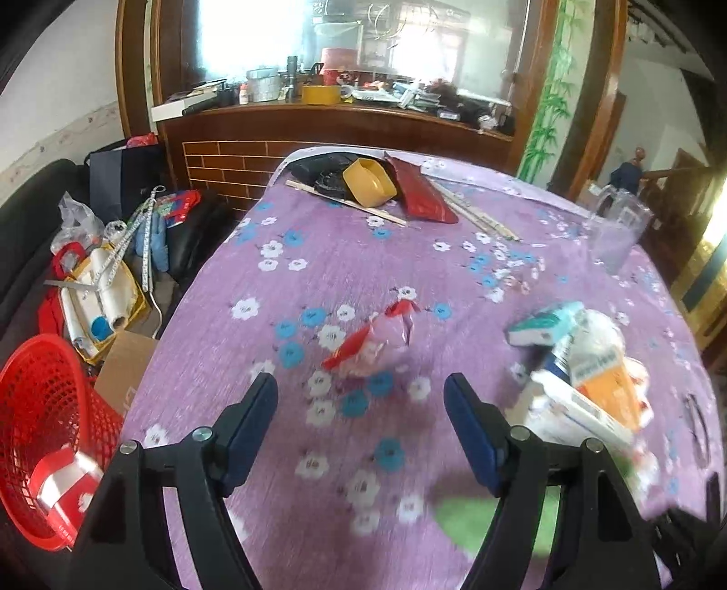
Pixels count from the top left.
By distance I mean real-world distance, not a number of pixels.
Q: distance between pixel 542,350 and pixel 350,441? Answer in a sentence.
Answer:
My estimate is 202 mm.
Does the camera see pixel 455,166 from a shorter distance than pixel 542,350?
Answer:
No
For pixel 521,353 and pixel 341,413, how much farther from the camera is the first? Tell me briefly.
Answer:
47 mm.
